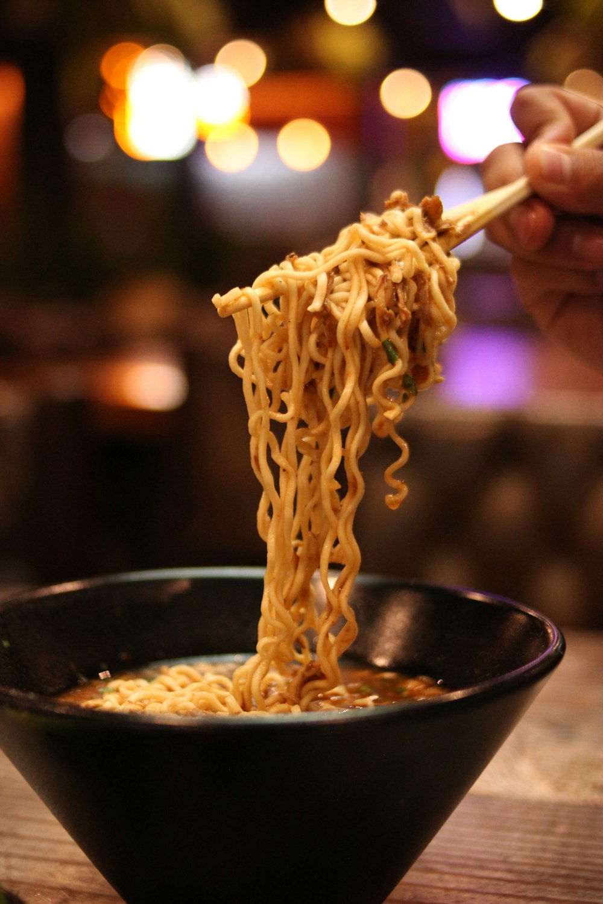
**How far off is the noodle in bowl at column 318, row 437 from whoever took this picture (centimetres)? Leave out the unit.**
52.0

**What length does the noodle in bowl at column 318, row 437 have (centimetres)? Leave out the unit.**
19.0

